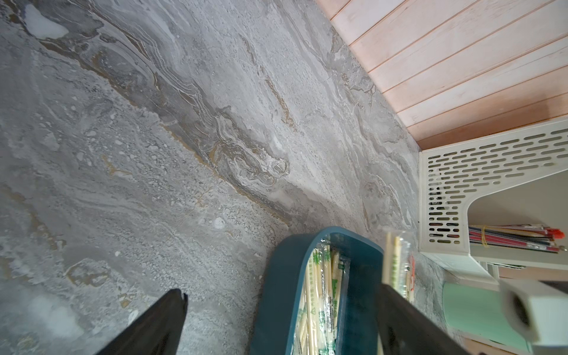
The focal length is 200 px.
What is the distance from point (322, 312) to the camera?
24.6 cm

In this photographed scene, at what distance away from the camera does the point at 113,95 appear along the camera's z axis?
15.2cm

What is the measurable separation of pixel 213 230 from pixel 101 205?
0.08 m

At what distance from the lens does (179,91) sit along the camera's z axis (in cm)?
18.1

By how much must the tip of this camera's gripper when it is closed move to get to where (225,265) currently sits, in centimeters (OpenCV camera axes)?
(-5.0, 2.2, 9.0)

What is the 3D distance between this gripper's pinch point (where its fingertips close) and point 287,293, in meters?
0.08

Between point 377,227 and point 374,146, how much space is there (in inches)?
5.83

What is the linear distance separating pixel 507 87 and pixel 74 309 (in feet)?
2.34

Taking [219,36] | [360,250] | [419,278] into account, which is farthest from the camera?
[419,278]

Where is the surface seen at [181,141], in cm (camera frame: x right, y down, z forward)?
(-8.6, -3.3, 17.7)

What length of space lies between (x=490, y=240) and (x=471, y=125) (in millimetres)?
281

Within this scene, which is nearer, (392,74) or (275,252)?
(275,252)

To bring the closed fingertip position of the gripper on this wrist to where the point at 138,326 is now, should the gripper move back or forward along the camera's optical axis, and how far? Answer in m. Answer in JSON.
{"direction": "back", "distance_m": 0.025}

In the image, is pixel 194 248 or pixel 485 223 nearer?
pixel 194 248

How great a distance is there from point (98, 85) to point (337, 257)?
0.29 m

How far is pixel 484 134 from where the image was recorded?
1.679 feet

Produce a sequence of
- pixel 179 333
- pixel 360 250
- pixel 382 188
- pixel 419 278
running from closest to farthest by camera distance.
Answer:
pixel 179 333 → pixel 360 250 → pixel 382 188 → pixel 419 278

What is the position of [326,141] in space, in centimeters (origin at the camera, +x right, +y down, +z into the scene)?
(7.1, -5.7, 30.1)

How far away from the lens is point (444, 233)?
43.1 centimetres

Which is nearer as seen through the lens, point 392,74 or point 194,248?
point 194,248

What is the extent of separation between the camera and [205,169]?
0.19m

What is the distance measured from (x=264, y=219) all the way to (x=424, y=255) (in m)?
0.45

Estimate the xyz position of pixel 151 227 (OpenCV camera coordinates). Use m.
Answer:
(-0.099, 0.033, 0.155)

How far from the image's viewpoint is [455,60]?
39.4 cm

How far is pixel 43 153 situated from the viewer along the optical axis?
126 millimetres

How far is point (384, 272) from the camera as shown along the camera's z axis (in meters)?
0.21

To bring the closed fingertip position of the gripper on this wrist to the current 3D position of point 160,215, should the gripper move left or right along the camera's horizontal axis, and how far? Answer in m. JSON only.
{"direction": "left", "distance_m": 0.095}
